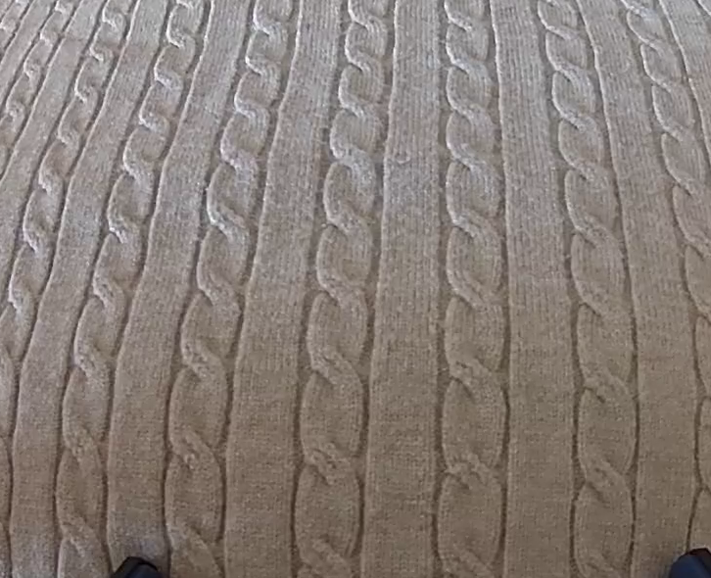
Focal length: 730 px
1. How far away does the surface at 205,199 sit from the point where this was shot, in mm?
124 mm
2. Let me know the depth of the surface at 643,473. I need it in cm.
9.8 cm
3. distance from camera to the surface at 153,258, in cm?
11.9 cm
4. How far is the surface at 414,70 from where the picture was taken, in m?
0.138 m
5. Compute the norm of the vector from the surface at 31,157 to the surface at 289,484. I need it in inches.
3.4 in
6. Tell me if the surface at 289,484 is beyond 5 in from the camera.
no
